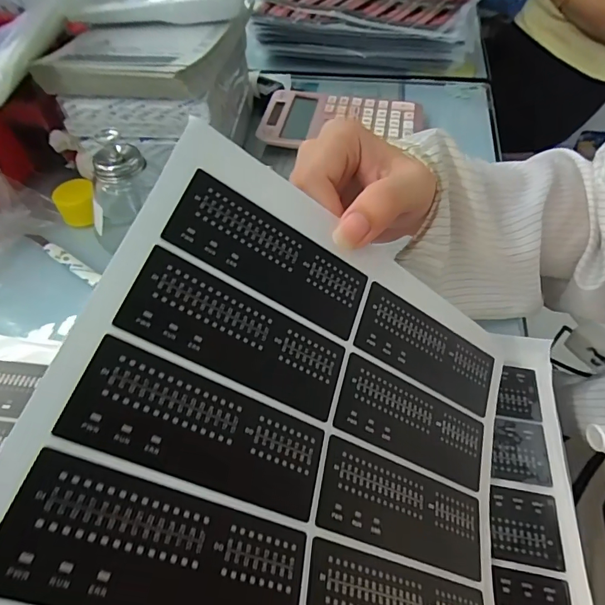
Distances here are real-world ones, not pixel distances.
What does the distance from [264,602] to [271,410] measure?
6.2 centimetres

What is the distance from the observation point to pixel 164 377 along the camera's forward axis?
15.1cm

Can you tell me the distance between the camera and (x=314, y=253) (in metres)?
0.199

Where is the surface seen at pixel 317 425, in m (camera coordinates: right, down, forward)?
(0.006, 0.051, 0.178)

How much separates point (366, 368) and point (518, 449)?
118mm

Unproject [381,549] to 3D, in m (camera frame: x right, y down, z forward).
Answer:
(0.032, 0.099, 0.171)

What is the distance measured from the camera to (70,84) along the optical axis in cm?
34.4

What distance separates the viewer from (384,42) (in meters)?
0.524

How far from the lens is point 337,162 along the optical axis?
214mm

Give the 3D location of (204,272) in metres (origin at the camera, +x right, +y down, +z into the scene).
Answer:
(-0.039, -0.012, 0.170)

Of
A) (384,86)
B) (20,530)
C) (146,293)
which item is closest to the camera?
(20,530)

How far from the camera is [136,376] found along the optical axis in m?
0.145

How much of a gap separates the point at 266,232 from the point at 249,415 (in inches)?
3.09

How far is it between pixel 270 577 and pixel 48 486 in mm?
76

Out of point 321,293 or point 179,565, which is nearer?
point 179,565

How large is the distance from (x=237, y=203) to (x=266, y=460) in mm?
106

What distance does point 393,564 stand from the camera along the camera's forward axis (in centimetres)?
17.1

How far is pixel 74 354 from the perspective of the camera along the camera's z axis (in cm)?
13.7

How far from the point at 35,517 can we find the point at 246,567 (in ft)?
0.215

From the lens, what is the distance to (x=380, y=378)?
203mm

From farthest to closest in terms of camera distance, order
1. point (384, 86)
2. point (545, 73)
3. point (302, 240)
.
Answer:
point (545, 73) → point (384, 86) → point (302, 240)

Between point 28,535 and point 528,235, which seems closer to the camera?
point 28,535
